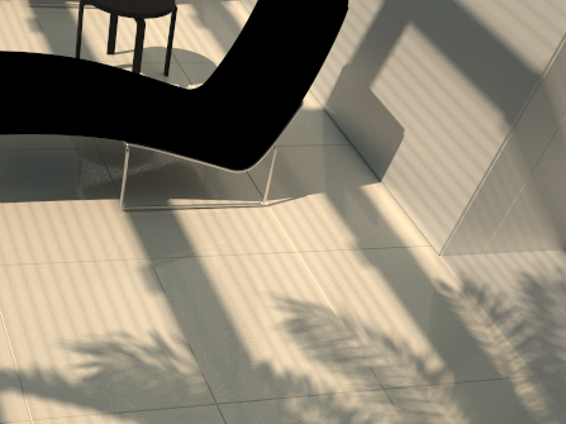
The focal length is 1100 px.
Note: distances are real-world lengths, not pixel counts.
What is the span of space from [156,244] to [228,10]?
3336mm

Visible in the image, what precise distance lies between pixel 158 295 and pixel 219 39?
3.22 m

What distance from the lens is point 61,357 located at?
4.84m

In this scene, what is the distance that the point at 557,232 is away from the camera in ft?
21.2

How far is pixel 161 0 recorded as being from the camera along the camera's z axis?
283 inches

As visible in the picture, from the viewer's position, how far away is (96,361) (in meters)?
4.87

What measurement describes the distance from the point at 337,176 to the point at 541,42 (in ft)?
4.76

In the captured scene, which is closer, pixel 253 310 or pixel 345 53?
pixel 253 310

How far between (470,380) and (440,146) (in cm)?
159

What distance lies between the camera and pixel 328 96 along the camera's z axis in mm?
7520

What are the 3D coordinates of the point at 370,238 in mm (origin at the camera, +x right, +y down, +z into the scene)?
(478, 153, 6246)

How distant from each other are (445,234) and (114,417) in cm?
239

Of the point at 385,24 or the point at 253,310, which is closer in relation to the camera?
the point at 253,310

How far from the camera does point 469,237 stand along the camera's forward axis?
623 cm

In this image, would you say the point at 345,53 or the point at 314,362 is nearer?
the point at 314,362

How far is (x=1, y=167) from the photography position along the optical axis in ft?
20.2

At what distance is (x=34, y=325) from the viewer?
500 cm

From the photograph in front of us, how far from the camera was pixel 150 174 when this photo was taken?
640 cm

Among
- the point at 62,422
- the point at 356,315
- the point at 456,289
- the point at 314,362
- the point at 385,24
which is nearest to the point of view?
the point at 62,422

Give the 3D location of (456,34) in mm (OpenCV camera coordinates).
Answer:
(931, -928, 6470)

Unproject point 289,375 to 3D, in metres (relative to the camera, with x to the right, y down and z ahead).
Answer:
(0.03, 0.74, 5.05)

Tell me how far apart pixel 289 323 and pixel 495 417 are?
1.08 m

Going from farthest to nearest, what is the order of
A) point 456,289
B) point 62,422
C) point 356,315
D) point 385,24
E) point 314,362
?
1. point 385,24
2. point 456,289
3. point 356,315
4. point 314,362
5. point 62,422
